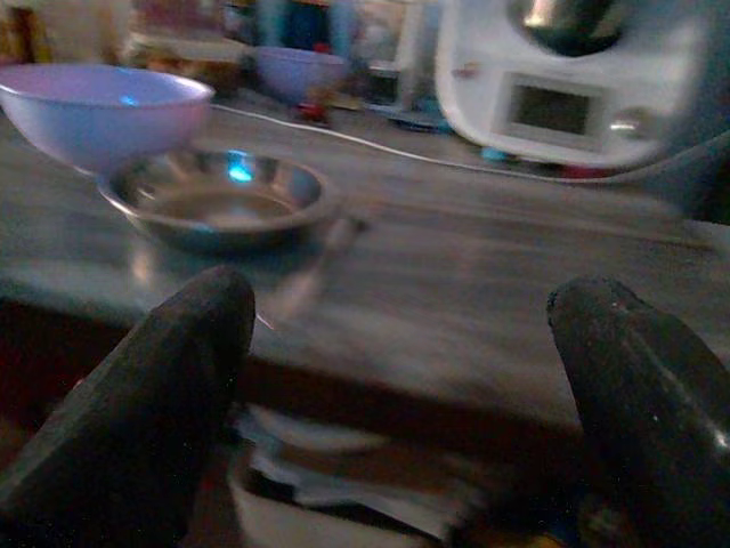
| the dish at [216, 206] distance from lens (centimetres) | 30.5 |
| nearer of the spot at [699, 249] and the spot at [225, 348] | spot at [225, 348] |
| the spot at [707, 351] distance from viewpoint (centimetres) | 6.7 |
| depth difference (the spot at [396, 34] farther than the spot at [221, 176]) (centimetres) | 38.6 |
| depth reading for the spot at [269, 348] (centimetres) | 20.9 |
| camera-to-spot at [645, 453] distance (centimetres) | 6.9 |
